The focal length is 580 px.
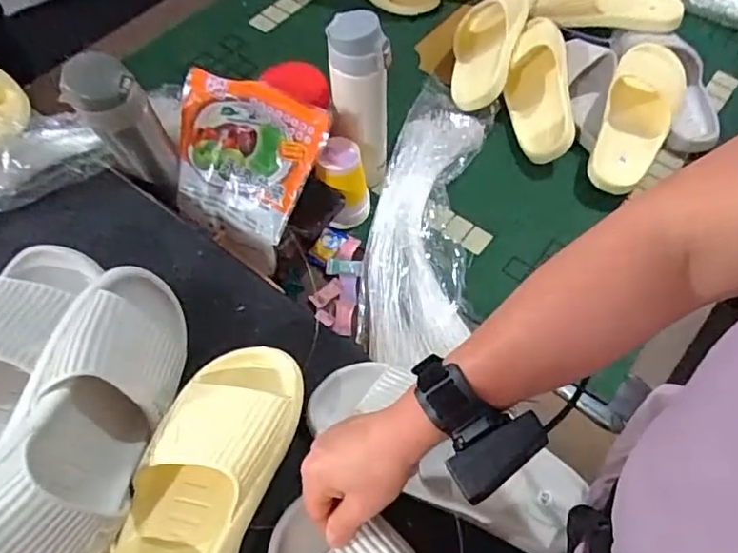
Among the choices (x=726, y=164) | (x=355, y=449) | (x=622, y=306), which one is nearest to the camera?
(x=726, y=164)

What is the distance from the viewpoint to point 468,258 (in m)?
0.74

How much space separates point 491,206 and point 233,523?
0.54 metres

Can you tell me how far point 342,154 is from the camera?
28.49 inches

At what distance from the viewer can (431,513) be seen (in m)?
0.48

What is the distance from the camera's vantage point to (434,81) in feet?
2.90

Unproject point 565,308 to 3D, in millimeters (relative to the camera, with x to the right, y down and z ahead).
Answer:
(124, 20, 353)

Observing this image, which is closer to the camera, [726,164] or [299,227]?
[726,164]

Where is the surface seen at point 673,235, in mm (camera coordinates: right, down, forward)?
(176, -24, 321)

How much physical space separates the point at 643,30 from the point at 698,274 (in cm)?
73.9

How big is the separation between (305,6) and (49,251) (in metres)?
0.66

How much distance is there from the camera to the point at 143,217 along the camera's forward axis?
0.66 meters

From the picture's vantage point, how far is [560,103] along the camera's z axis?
819 mm

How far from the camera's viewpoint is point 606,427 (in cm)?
61.9

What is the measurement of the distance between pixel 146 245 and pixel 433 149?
394 mm

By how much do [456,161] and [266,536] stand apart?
55.2cm

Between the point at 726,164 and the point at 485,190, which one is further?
the point at 485,190

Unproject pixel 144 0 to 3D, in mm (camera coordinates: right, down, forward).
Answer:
(-524, -650, 1500)

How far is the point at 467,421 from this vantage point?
385 mm

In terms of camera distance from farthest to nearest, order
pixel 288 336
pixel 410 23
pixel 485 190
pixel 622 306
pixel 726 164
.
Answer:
pixel 410 23 → pixel 485 190 → pixel 288 336 → pixel 622 306 → pixel 726 164

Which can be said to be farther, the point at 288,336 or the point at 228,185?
the point at 228,185

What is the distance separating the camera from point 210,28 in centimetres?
96.2

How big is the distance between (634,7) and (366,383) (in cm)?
77.0
